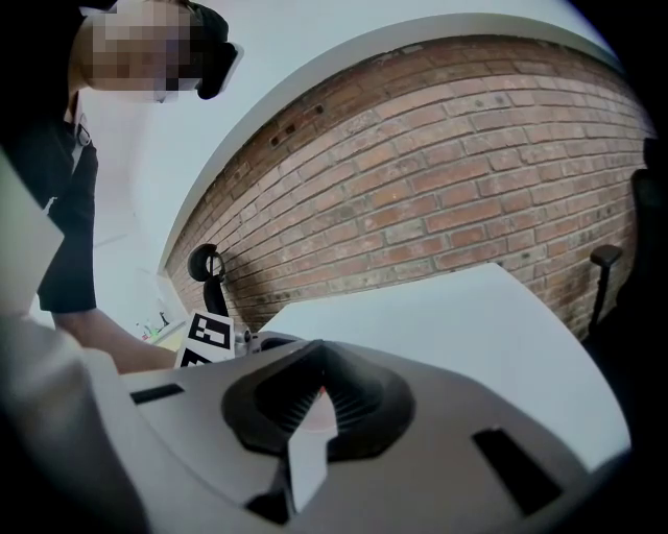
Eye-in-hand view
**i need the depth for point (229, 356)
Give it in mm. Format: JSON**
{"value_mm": 162}

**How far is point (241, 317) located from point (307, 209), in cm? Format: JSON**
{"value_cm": 85.1}

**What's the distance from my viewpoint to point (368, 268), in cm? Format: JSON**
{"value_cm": 50.3}

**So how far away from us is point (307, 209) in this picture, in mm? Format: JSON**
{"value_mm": 507}

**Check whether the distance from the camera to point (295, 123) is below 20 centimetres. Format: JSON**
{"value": false}

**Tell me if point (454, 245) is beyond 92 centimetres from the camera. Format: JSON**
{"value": false}

